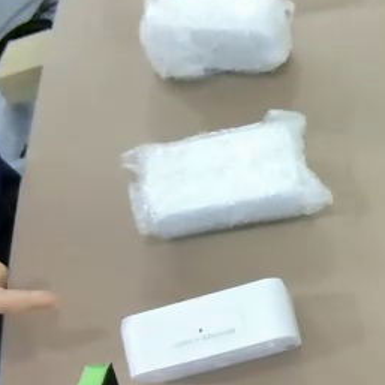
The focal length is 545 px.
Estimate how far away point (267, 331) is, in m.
0.391
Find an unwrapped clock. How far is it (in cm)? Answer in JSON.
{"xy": [212, 331], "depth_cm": 39.6}
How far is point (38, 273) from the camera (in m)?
0.524
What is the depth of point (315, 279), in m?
0.476
